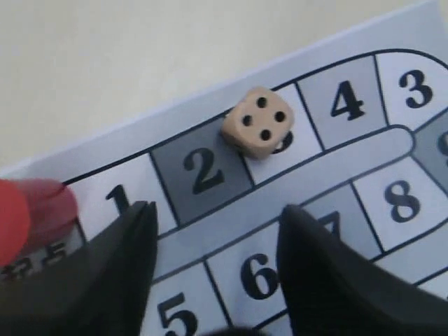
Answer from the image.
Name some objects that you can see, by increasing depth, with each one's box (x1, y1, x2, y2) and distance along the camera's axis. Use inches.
red game pawn: [0, 179, 78, 265]; 5.2 in
wooden die: [221, 87, 294, 159]; 6.5 in

